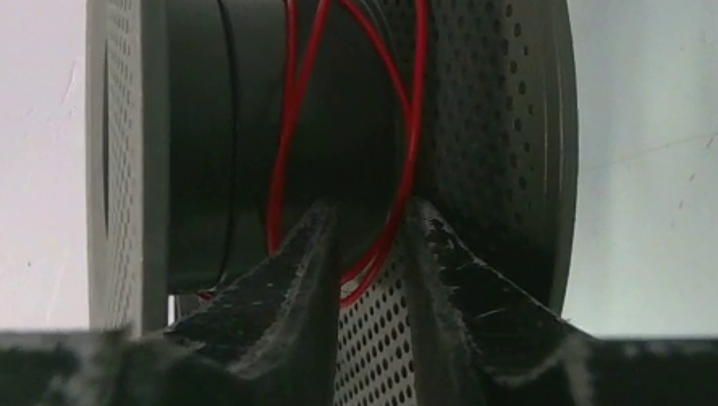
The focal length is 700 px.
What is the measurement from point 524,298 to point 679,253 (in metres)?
0.278

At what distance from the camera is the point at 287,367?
7.0 cm

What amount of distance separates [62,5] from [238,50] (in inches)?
22.20

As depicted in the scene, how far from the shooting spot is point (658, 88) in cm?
35.4

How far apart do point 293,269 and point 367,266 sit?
0.058m

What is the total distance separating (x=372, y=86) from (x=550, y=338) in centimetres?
9.2

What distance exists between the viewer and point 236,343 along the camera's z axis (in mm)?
79

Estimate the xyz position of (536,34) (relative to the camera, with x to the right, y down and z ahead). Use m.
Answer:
(0.030, -0.029, 0.116)

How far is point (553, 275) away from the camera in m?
0.114

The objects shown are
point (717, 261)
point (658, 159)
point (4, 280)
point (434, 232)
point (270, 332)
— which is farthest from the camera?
point (4, 280)

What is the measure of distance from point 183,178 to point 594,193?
310 mm

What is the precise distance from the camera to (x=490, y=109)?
128 mm

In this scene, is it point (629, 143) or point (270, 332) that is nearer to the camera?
point (270, 332)

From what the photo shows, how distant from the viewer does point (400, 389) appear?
0.151 meters

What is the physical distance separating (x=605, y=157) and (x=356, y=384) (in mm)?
275

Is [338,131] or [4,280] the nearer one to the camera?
[338,131]

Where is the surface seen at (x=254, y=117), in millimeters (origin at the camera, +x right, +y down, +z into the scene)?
(-23, -19, 153)

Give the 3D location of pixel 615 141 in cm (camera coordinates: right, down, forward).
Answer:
(14.5, -3.5, 38.7)

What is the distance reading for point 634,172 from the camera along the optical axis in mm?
370

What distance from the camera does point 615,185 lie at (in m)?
0.386

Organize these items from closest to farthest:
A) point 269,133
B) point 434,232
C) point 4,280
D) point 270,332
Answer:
point 270,332 < point 434,232 < point 269,133 < point 4,280

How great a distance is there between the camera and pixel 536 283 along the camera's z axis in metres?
0.118

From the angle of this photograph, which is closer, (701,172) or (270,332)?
(270,332)
